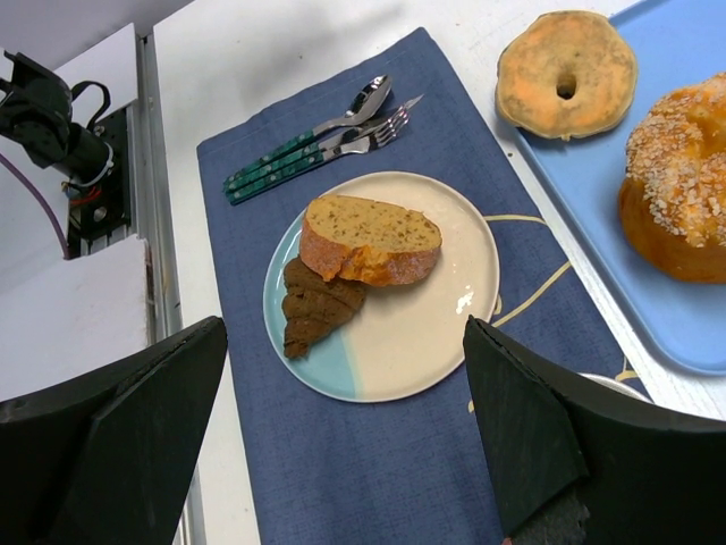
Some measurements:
the bread slice @ x=374, y=243 depth along approach from fingertips: 15.2 cm
the plate @ x=399, y=346 depth along approach from fingertips: 10.1 cm
the blue tray @ x=676, y=36 depth along approach from fingertips: 31.9 cm
the blue tray @ x=676, y=36 lateral side relative to the gripper: right
